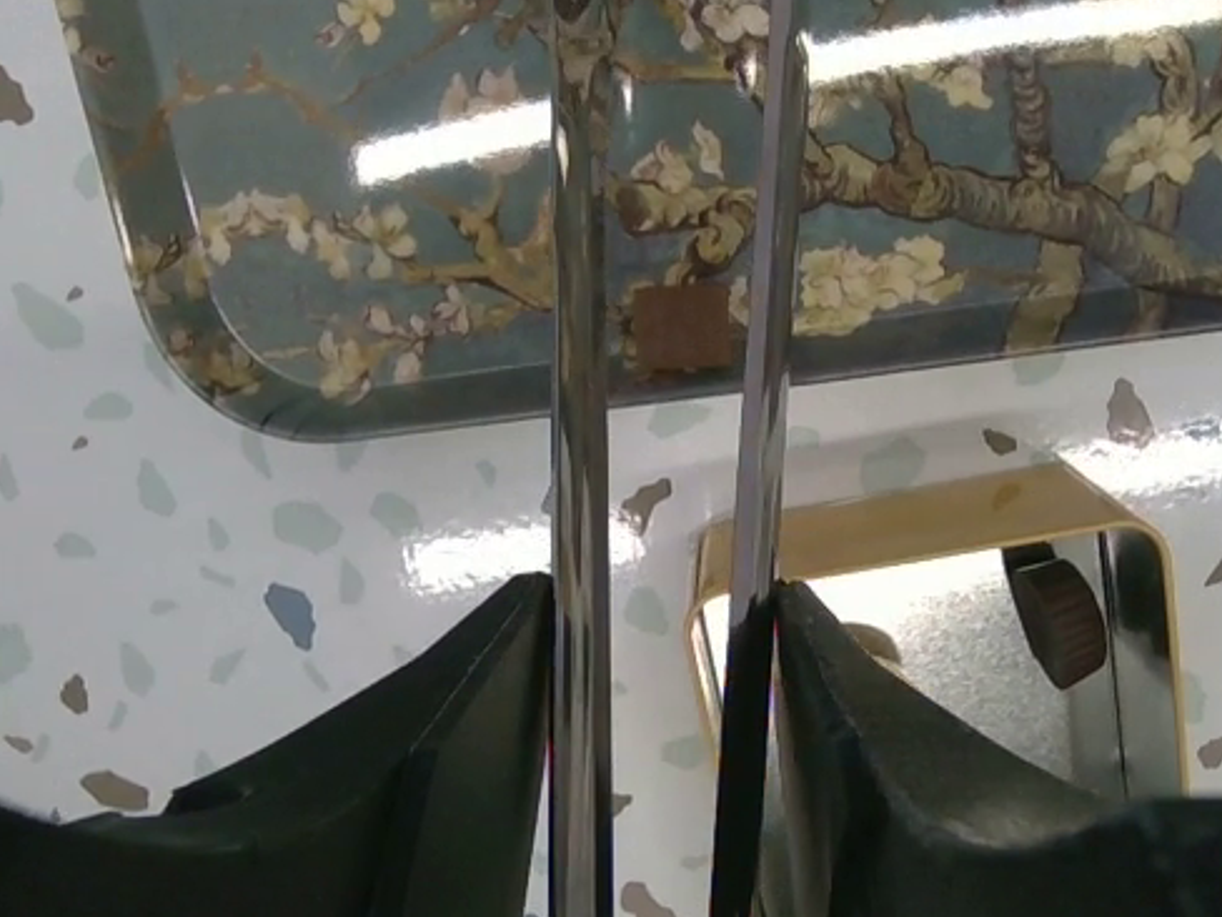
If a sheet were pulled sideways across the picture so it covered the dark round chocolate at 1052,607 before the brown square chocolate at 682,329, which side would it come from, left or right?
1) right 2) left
1
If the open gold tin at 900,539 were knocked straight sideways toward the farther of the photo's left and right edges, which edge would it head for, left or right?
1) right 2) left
2
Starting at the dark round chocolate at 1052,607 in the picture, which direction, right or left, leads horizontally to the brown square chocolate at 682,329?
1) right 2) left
2
